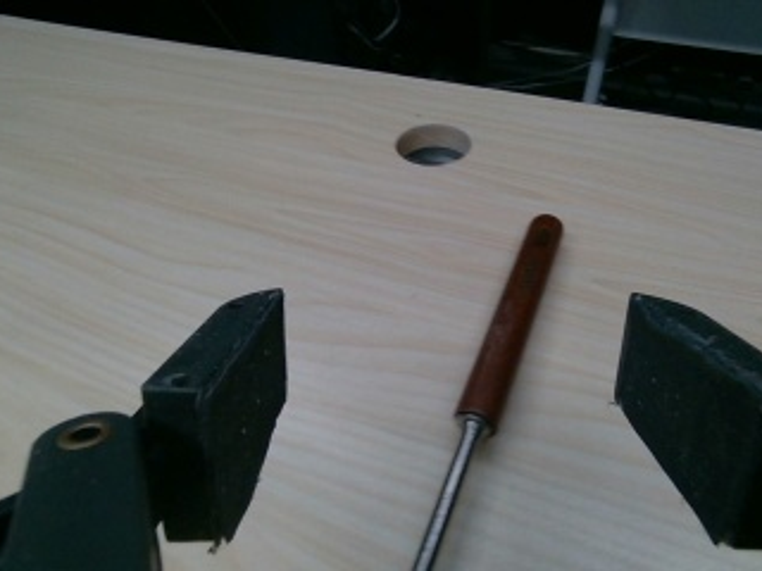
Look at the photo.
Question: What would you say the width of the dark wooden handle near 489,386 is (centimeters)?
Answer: 1.6 cm

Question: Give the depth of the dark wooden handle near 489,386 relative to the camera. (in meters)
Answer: 0.194 m

